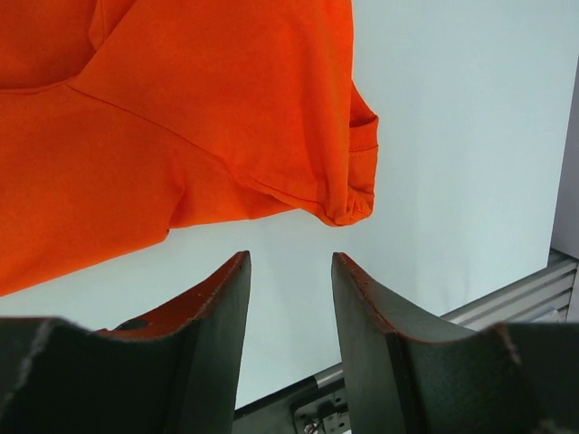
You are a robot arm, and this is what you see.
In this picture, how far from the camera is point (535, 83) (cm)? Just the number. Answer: 33.7
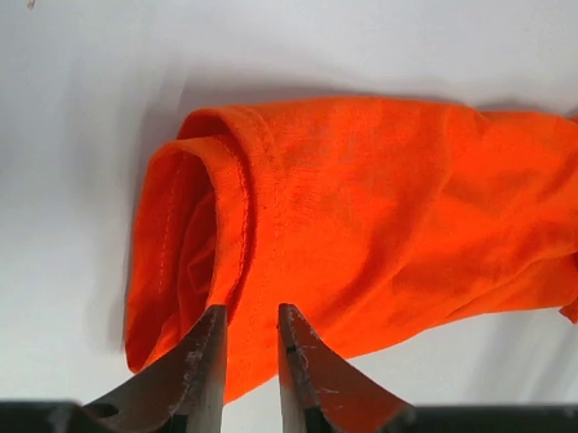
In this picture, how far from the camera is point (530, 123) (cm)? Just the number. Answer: 32.7
